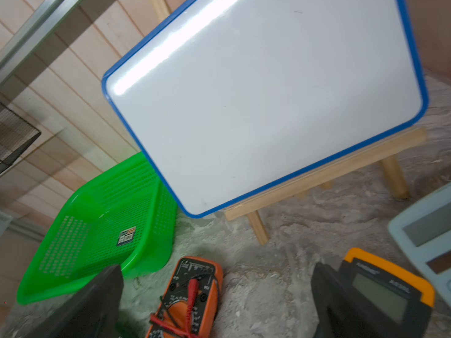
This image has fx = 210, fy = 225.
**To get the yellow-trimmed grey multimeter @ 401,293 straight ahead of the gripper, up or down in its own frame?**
down

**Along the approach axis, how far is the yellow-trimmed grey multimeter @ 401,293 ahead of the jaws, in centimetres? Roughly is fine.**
6 centimetres

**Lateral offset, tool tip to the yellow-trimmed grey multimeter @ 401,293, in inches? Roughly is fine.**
right: 7 inches

